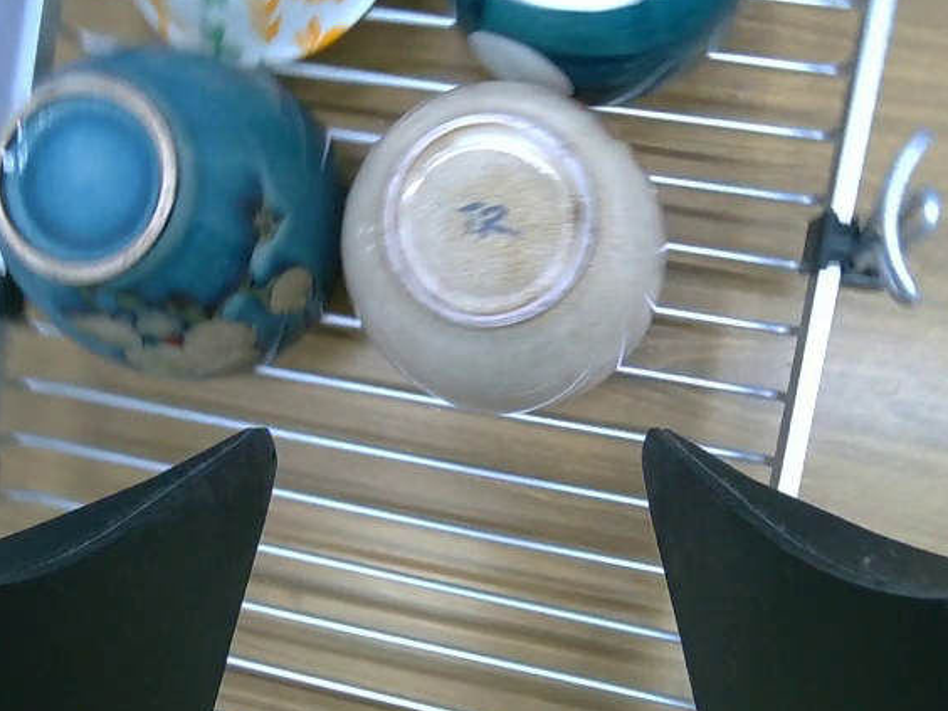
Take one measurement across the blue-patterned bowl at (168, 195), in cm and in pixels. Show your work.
Actual size ~ 10.5 cm
Edge pixels: (154, 371), (175, 52)
Size in the image = sqrt((175 - 154)**2 + (371 - 52)**2) = 320 px
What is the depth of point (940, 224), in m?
0.271
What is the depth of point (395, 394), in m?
0.297
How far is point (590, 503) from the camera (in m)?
0.289
